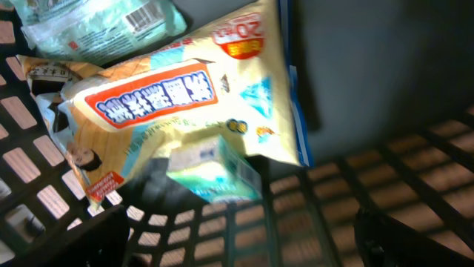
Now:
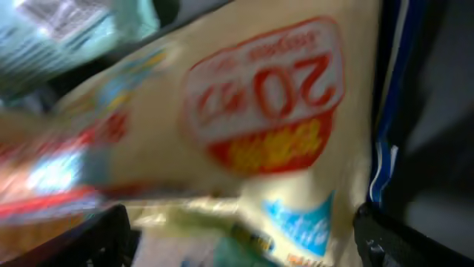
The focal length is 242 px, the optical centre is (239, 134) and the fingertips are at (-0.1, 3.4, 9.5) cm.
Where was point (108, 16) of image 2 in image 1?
[163, 23]
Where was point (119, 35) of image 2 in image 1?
[165, 33]
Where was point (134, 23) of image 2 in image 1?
[172, 28]
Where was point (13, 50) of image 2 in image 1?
[106, 40]
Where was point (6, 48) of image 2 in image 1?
[104, 39]
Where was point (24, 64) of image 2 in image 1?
[109, 46]
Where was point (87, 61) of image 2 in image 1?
[143, 47]
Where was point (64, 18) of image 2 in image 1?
[142, 23]
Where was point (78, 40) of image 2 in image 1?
[143, 35]
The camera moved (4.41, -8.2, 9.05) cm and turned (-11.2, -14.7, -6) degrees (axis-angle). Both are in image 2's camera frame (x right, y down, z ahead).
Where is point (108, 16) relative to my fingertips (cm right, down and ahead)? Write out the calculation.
In image 1: (163, 23)
Lens distortion: small
With the camera's turn undone = (163, 23) rotated by (11.2, 14.7, 6) degrees = (238, -39)
Disparity in x = 238 - 108 = 130 px
Pixels from centre = 238 - 239 = -1 px
Depth = (focal length * move right - pixels from centre * move ahead) / disparity = (242 * 4.41 - (-1) * 9.05) / 130 = (1067.22 - (-9.05)) / 130 = 1076.27 / 130 = 8.3 cm
Right of the camera = (x - centre x) * depth / focal length = (108 - 239) * 8.3 / 242 = -4.5 cm
Down from the camera = (y - centre y) * depth / focal length = (16 - 134) * 8.3 / 242 = -4.0 cm
From the fingertips = (right, down, depth) - fingertips = (-4.5, -4.0, 8.3) - (-0.1, 3.4, 9.5) = (-4.4, -7.4, -1.2) cm
If I closed now, would that point be between the fingertips? no
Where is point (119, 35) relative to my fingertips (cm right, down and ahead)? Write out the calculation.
In image 1: (165, 33)
Lens distortion: small
With the camera's turn undone = (165, 33) rotated by (11.2, 14.7, 6) degrees = (239, -27)
Disparity in x = 239 - 119 = 120 px
Pixels from centre = 239 - 239 = 0 px
Depth = (focal length * move right - pixels from centre * move ahead) / disparity = (242 * 4.41 - 0 * 9.05) / 120 = (1067.22 - 0) / 120 = 1067.22 / 120 = 8.9 cm
Right of the camera = (x - centre x) * depth / focal length = (119 - 239) * 8.9 / 242 = -4.4 cm
Down from the camera = (y - centre y) * depth / focal length = (35 - 134) * 8.9 / 242 = -3.6 cm
From the fingertips = (right, down, depth) - fingertips = (-4.4, -3.6, 8.9) - (-0.1, 3.4, 9.5) = (-4.3, -7.0, -0.6) cm
If I closed now, would that point be between the fingertips? no
